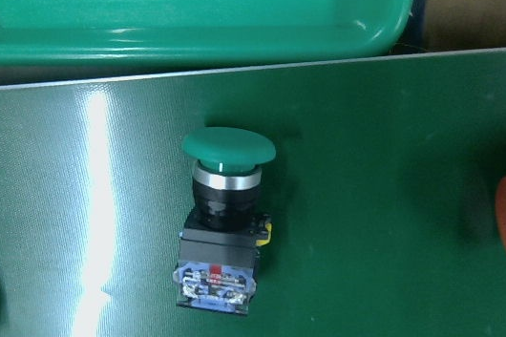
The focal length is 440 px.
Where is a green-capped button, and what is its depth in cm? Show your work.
Location: (227, 151)
Edges: (184, 150), (274, 150)
Size in pixels = 274 − 184 = 90 px
Physical size ≈ 3.7 cm
Distance from the camera = focal length × physical size ÷ size in pixels = 440 × 3.7 ÷ 90 = 18.1 cm
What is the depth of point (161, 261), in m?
0.22
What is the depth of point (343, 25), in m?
0.23
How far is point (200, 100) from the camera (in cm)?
19.7
